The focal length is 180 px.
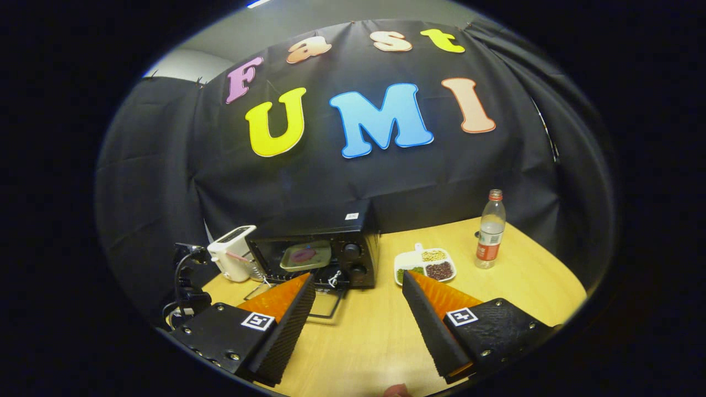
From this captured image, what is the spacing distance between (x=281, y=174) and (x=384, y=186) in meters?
0.428

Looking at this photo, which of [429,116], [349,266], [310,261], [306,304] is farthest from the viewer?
[429,116]

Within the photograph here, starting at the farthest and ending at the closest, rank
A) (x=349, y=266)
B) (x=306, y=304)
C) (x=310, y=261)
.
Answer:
(x=310, y=261) → (x=349, y=266) → (x=306, y=304)

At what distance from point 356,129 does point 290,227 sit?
441 millimetres

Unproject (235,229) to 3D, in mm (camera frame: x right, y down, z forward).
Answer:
(-486, 126, 599)

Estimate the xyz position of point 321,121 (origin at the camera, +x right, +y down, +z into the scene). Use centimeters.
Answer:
(-12.7, -35.7, 60.6)

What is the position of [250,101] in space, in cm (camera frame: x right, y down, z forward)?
(-51.5, -56.8, 62.2)

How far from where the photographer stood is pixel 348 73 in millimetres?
535

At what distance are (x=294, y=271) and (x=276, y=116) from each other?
2.264 ft

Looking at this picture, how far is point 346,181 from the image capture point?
0.656 m

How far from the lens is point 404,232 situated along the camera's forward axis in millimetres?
673

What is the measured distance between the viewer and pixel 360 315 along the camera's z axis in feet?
1.011

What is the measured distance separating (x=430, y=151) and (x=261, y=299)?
64.9cm

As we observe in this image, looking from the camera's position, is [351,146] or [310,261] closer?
[310,261]

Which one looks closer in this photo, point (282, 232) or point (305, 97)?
point (282, 232)

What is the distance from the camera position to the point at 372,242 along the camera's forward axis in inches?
16.58

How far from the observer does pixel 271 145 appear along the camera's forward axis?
658 millimetres

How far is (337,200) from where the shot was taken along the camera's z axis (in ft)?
2.242

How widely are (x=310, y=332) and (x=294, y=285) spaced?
28.4 cm

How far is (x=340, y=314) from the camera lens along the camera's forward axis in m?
0.319

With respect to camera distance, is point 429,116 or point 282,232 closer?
point 282,232

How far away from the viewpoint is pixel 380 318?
0.286 meters

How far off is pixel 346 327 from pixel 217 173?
943 mm
